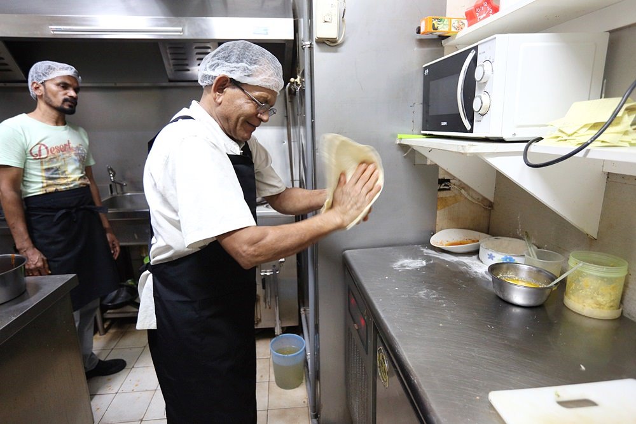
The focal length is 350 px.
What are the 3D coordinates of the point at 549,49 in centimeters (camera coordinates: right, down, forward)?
(56, -39, 83)

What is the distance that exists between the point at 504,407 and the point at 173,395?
1.03 meters

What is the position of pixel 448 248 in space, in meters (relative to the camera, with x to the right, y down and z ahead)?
(0.47, 0.13, 1.27)

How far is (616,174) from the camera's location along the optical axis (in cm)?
88

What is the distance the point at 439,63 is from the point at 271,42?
113 cm

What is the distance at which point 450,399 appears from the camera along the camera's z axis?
62cm

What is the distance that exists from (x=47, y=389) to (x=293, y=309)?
128 centimetres

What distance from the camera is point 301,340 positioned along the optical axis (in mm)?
1868

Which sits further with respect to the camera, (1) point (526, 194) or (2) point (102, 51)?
(2) point (102, 51)

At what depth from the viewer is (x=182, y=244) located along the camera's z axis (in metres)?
1.01

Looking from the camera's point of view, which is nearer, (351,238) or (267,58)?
(267,58)

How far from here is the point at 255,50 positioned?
1025mm

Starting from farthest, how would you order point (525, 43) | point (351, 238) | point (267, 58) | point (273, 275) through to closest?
point (273, 275), point (351, 238), point (267, 58), point (525, 43)

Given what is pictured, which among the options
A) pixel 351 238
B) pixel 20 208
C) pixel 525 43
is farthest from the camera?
pixel 20 208

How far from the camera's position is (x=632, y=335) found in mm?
798

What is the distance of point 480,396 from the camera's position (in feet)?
2.06

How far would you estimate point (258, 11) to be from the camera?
201 cm

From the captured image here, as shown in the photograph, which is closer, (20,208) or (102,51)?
(20,208)

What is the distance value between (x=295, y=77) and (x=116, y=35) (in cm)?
94

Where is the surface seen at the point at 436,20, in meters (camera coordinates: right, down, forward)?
(0.39, -0.62, 1.13)

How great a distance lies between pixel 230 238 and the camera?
2.83 ft

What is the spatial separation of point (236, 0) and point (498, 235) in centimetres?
194

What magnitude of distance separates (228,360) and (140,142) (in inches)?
74.1
